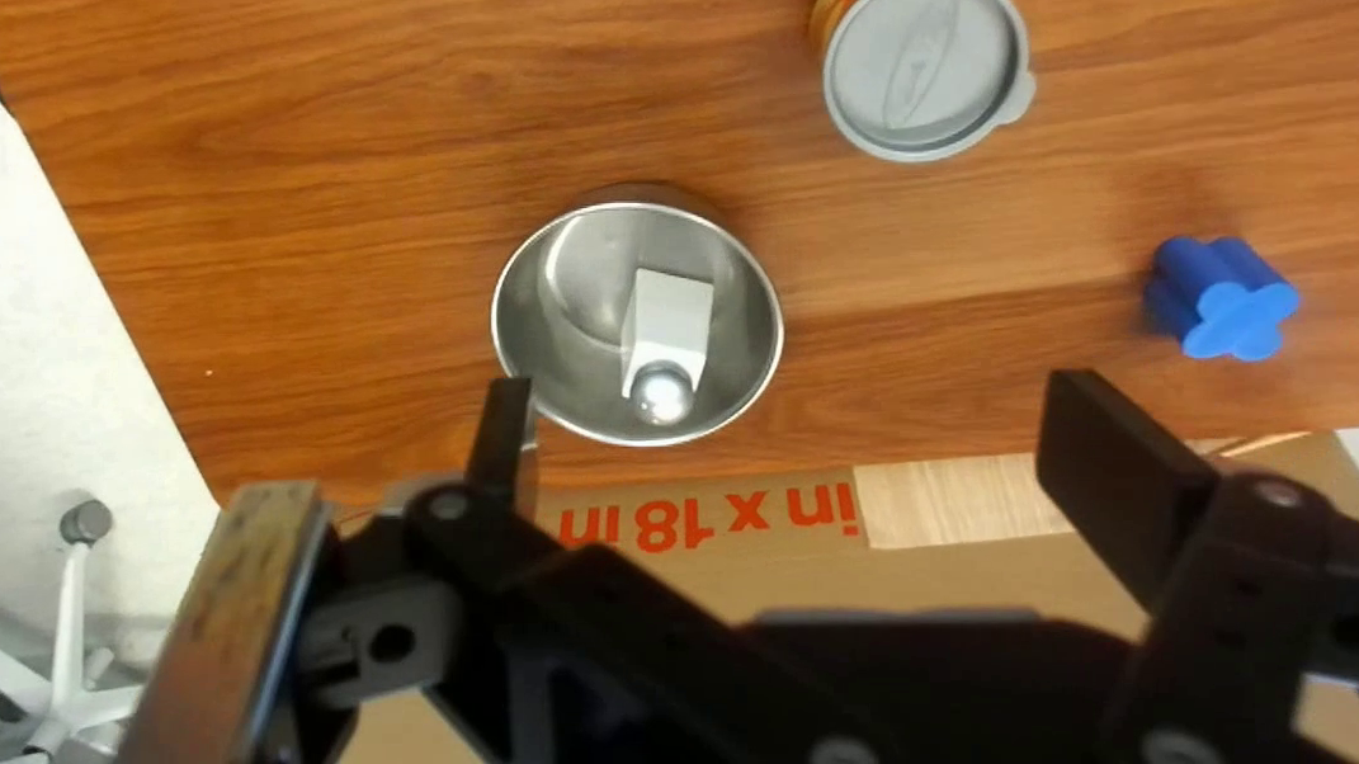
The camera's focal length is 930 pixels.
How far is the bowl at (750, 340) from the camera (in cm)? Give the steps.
Physical span ~ 10.6 cm
Edges: (636, 202), (636, 446)
Apparent span = 446 - 202 = 244 px
Distance = focal length * physical span / apparent span = 930 * 10.6 / 244 = 40.4 cm
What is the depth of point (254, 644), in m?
0.088
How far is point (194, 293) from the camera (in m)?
0.441
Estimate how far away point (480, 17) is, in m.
0.364
